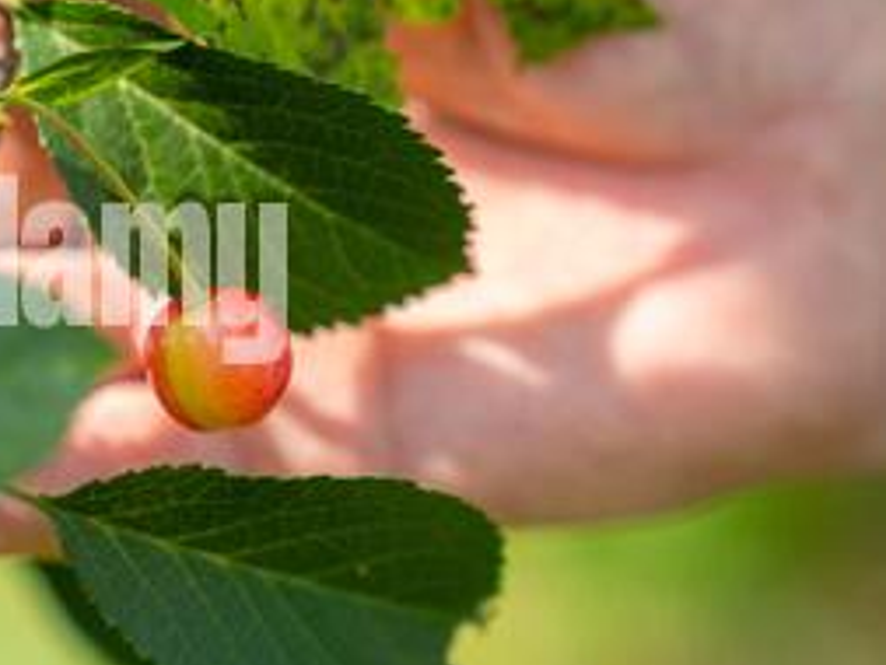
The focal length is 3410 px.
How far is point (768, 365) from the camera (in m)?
0.623
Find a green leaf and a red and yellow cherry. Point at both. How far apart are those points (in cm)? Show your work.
Green leaf: at (285, 586), depth ≈ 43.3 cm
Red and yellow cherry: at (218, 358), depth ≈ 42.9 cm
Difference in the image plane ≈ 3.0 cm
Depth difference = 43.3 - 42.9 = 0.4 cm
Distance = √(difference in the image plane² + depth difference²) = √(3.0² + 0.4²) = 3.0 cm
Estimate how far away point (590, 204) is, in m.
0.627
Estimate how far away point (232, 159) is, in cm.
44.4
